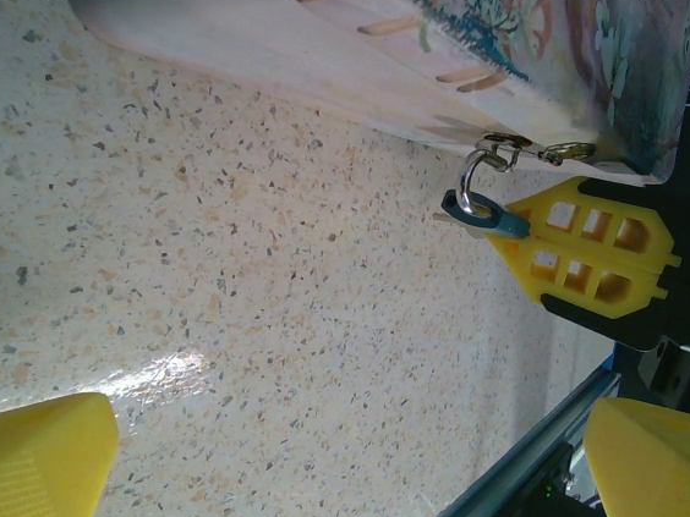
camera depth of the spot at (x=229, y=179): 6 in
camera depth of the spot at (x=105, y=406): 4 in
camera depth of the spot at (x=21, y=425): 3 in
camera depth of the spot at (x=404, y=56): 3 in
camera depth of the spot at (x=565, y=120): 5 in
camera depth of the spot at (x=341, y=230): 7 in
